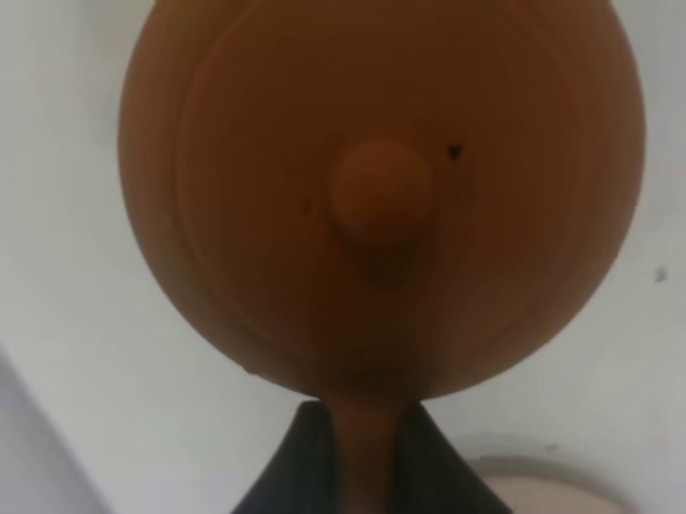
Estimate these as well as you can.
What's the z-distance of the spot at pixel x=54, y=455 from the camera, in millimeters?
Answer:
approx. 436 mm
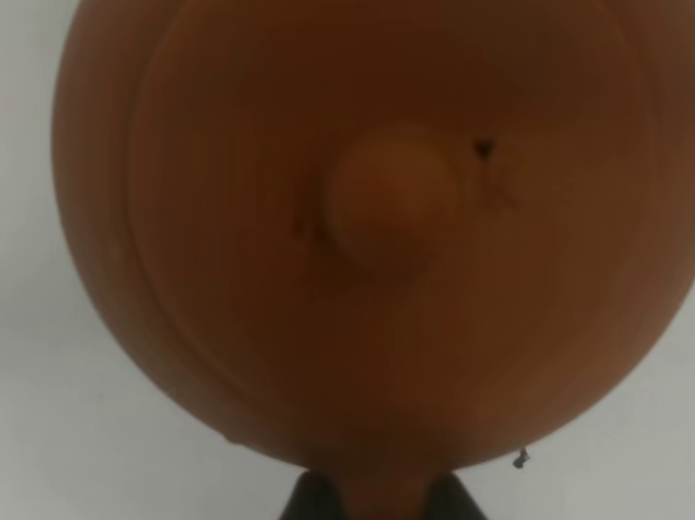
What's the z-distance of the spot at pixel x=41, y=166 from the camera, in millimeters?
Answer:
approx. 245 mm
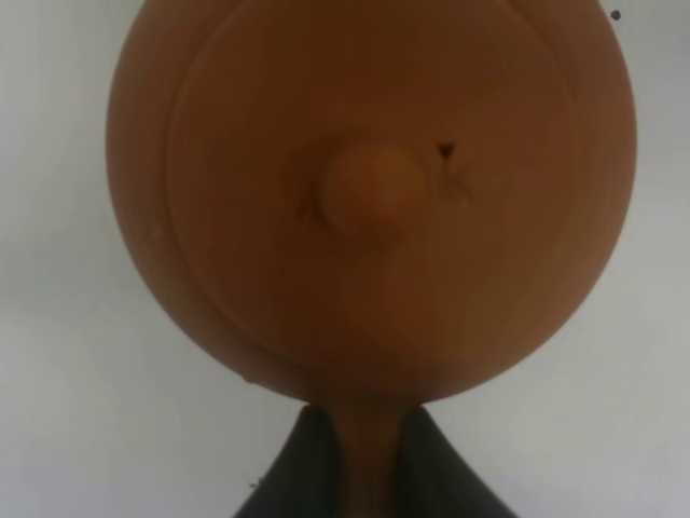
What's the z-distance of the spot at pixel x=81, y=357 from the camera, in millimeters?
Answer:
approx. 224 mm
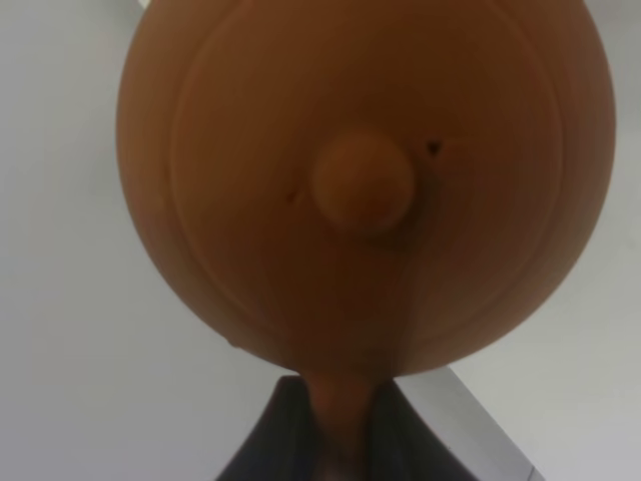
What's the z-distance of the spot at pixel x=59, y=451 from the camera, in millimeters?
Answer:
approx. 304 mm
